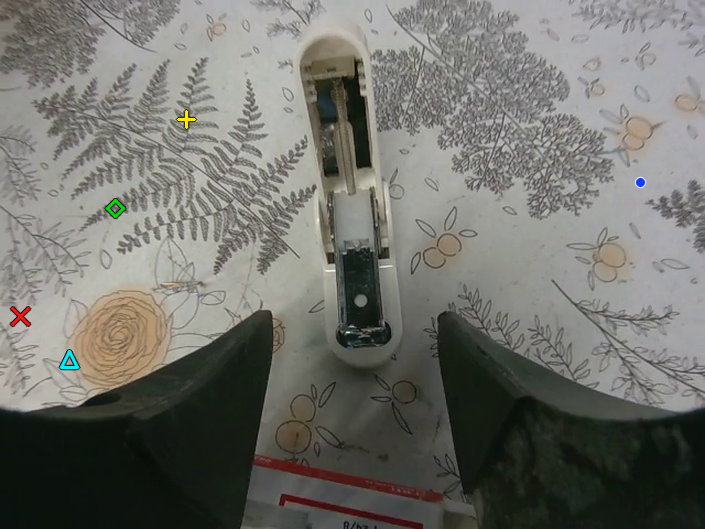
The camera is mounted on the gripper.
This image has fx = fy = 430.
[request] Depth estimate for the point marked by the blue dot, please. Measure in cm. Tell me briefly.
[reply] Close to 17 centimeters.
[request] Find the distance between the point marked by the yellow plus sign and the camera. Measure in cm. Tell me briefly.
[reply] 20 centimeters, roughly.
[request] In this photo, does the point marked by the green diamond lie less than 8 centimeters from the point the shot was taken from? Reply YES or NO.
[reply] NO.
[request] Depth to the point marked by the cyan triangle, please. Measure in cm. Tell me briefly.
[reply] Depth: 17 centimeters.
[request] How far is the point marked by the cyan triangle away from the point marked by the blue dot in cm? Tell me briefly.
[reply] 24 centimeters
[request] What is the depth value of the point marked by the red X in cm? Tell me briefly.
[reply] I'd estimate 18 centimeters.
